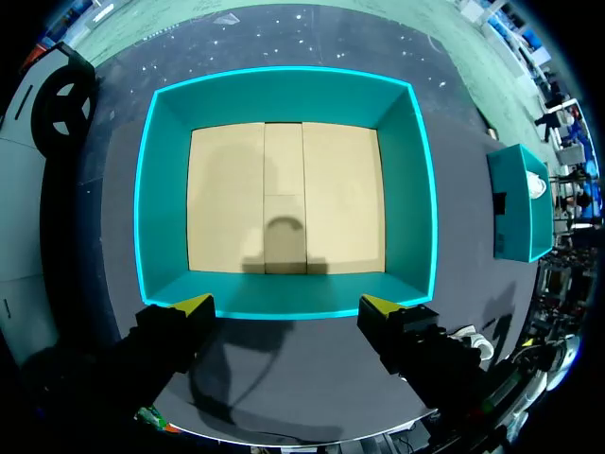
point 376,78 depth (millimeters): 195
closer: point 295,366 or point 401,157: point 401,157
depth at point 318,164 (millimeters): 328
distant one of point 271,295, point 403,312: point 271,295
